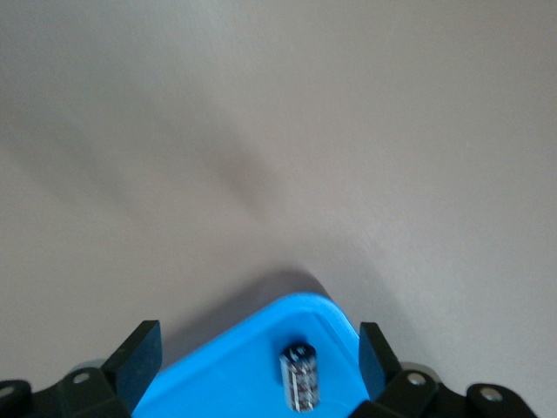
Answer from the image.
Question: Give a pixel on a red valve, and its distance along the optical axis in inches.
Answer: red valve not found

